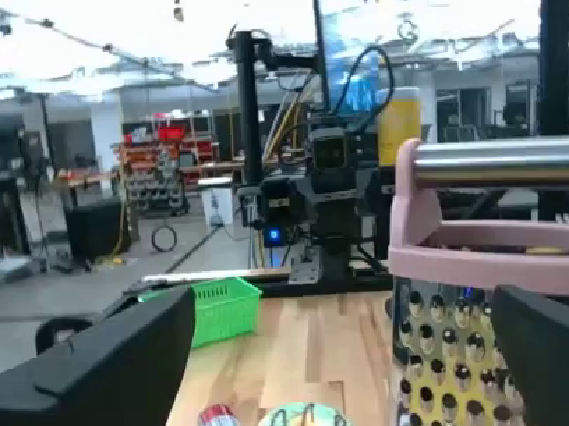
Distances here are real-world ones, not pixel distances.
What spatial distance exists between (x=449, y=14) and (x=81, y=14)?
3.716 m

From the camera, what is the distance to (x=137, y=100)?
493.0 centimetres

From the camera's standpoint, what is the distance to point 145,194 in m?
5.092

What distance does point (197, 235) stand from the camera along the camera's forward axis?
17.124 feet

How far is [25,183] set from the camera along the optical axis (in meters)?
4.027

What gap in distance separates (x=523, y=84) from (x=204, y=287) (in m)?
5.055

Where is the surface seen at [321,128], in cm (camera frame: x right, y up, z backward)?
(5.0, 11.4, -61.1)

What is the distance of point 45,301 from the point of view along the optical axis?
3.544m

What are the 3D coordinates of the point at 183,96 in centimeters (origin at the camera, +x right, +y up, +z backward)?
(-110.1, 127.3, -503.0)

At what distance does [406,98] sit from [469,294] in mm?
945

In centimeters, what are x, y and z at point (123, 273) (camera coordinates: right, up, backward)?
(-142.3, -54.0, -406.1)

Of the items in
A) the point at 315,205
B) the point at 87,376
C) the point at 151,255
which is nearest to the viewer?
the point at 87,376

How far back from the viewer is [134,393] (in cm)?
7.7

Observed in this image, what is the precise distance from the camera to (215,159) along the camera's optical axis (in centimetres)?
518.8

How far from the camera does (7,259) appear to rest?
13.876ft

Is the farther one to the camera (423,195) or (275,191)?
(275,191)

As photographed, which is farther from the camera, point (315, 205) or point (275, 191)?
point (275, 191)

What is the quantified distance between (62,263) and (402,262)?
4.636 m

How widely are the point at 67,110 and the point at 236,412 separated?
4.974 meters

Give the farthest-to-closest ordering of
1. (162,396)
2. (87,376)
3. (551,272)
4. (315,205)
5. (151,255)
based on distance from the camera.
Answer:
(151,255) → (315,205) → (551,272) → (162,396) → (87,376)

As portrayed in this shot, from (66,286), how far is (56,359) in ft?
13.919

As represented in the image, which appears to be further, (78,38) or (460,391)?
(78,38)

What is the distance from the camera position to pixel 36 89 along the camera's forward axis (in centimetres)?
463.8
